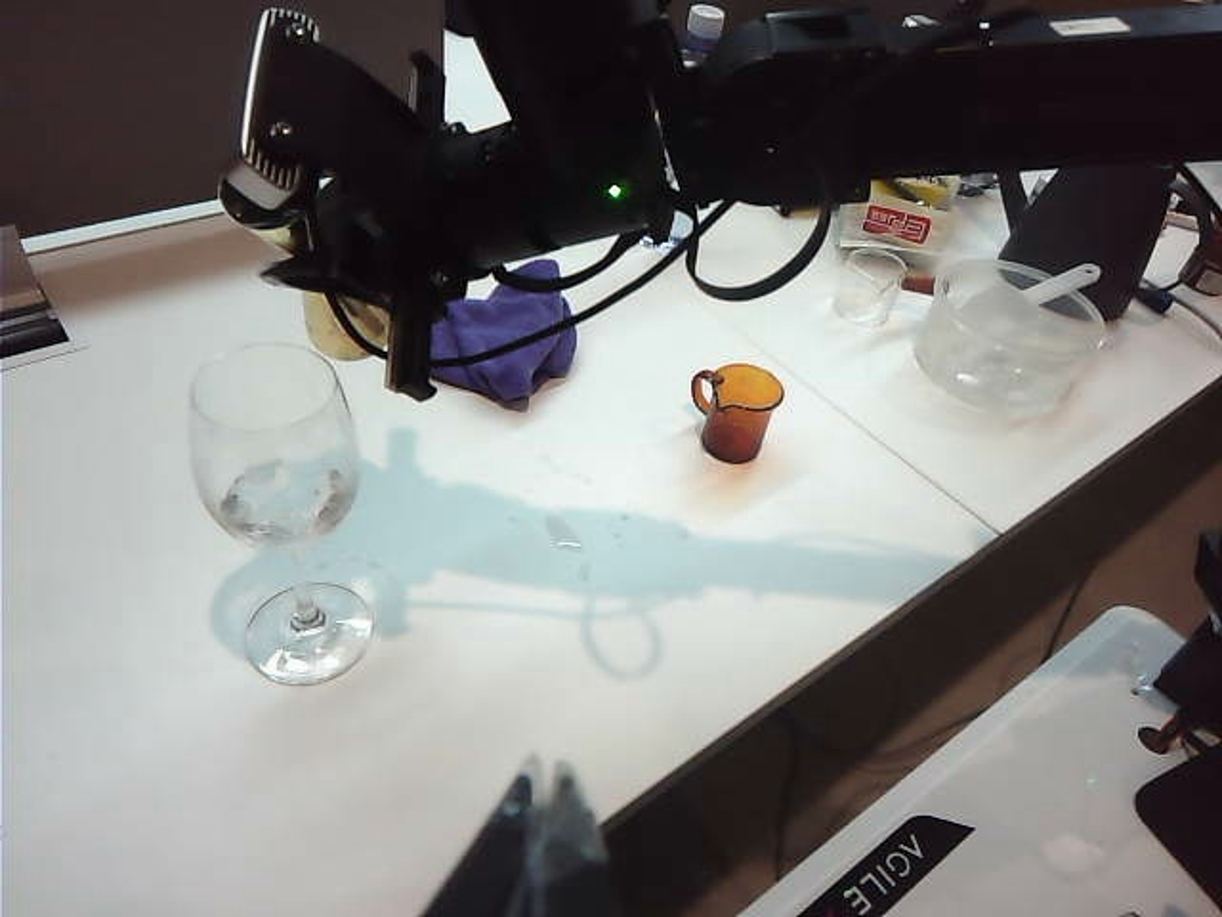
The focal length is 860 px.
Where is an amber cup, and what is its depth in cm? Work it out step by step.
Pixel: (745, 392)
Edge pixels: (731, 366), (752, 459)
Size in the image = √((752 - 731)² + (459 - 366)²) = 95 px
True size ≈ 7.8 cm
Depth = focal length × true size / size in the image = 860 × 7.8 / 95 = 70.6 cm
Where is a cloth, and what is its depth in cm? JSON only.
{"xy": [510, 314], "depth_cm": 74.6}
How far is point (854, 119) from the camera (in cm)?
33.3
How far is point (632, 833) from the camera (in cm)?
119.0
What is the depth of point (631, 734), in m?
0.53
